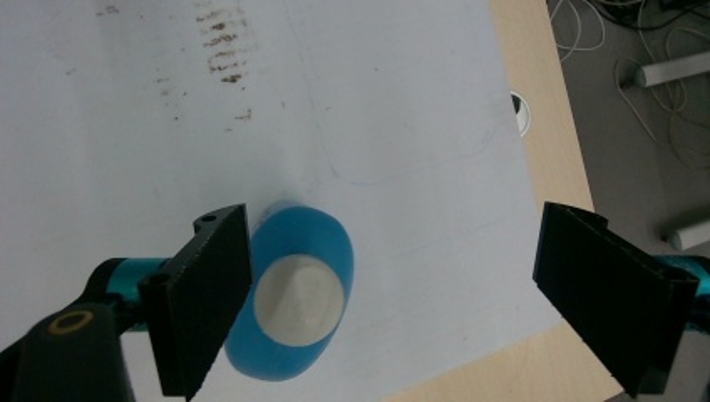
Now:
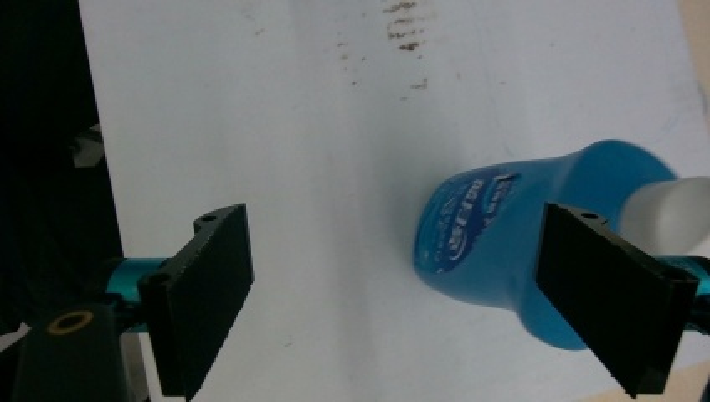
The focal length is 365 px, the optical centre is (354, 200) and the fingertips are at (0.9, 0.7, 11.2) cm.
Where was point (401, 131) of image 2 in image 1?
[227, 161]
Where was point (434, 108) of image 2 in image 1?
[260, 136]
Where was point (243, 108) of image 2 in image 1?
[60, 149]
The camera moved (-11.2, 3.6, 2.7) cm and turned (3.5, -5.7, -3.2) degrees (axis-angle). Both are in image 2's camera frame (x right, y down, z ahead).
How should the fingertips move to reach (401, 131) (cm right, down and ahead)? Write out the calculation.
In image 1: (227, 161)
Lens distortion: small
Corrected for the turn = (227, 161) rotated by (-3.5, 5.7, 3.2) degrees = (269, 178)
Parallax in x = 269 − 401 = -132 px
Pixels from centre = 269 − 354 = -85 px
Depth = (focal length × move right − pixels from centre × move ahead) ÷ parallax = (365 × (-11.2) − (-85) × 2.7) ÷ (-132) = (-4088 − (-229.5)) ÷ (-132) = -3858.5 ÷ (-132) = 29.2 cm
Right of the camera = (x − centre x) × depth ÷ focal length = (401 − 354) × 29.2 ÷ 365 = 3.8 cm
Down from the camera = (y − centre y) × depth ÷ focal length = (131 − 200) × 29.2 ÷ 365 = -5.5 cm
Offset = (right, down, depth) − fingertips = (3.8, -5.5, 29.2) − (0.9, 0.7, 11.2) = (2.9, -6.2, 18.0) cm
Between the fingers? no
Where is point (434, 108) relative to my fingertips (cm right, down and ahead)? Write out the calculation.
In image 1: (260, 136)
Lens distortion: small
Corrected for the turn = (260, 136) rotated by (-3.5, 5.7, 3.2) degrees = (302, 156)
Parallax in x = 302 − 434 = -132 px
Pixels from centre = 302 − 354 = -52 px
Depth = (focal length × move right − pixels from centre × move ahead) ÷ parallax = (365 × (-11.2) − (-52) × 2.7) ÷ (-132) = (-4088 − (-140.4)) ÷ (-132) = -3947.6 ÷ (-132) = 29.9 cm
Right of the camera = (x − centre x) × depth ÷ focal length = (434 − 354) × 29.9 ÷ 365 = 6.6 cm
Down from the camera = (y − centre y) × depth ÷ focal length = (108 − 200) × 29.9 ÷ 365 = -7.5 cm
Offset = (right, down, depth) − fingertips = (6.6, -7.5, 29.9) − (0.9, 0.7, 11.2) = (5.7, -8.2, 18.7) cm
Between the fingers? no
